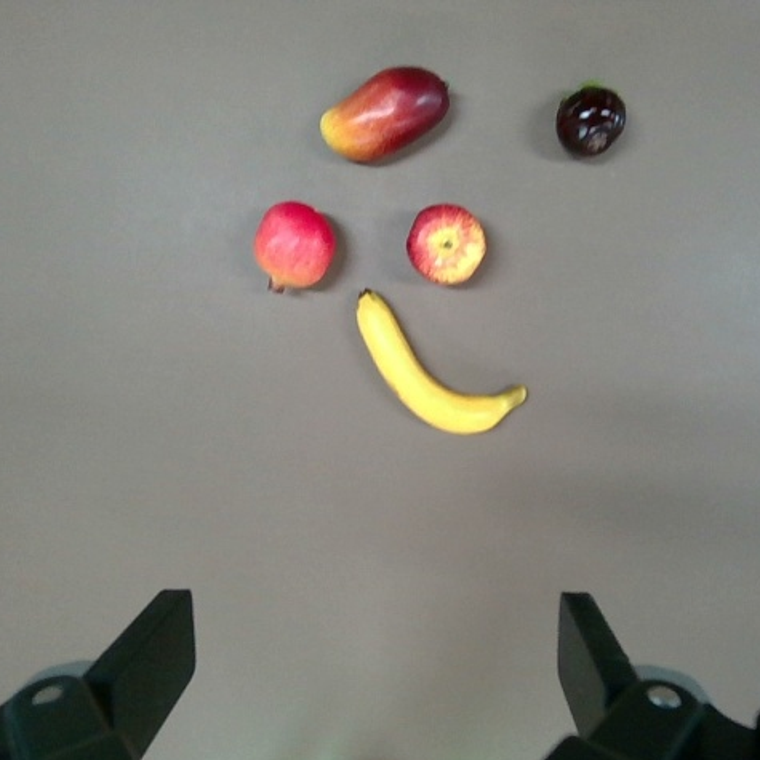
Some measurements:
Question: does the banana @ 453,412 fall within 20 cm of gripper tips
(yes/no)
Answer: no

